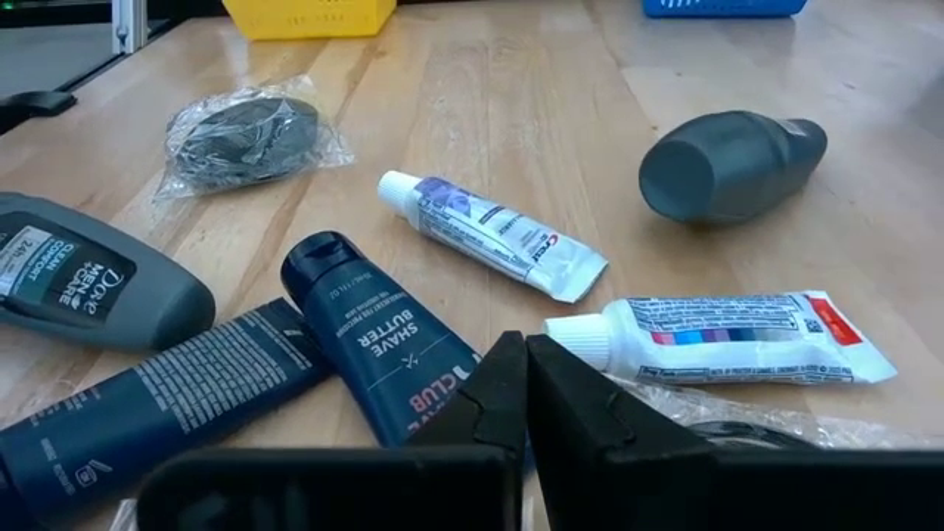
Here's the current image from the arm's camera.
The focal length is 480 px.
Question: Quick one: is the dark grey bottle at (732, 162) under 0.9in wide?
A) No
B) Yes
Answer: A

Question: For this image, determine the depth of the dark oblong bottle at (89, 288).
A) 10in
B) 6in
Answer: B

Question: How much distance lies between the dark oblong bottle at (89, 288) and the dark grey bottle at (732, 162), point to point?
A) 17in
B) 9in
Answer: B

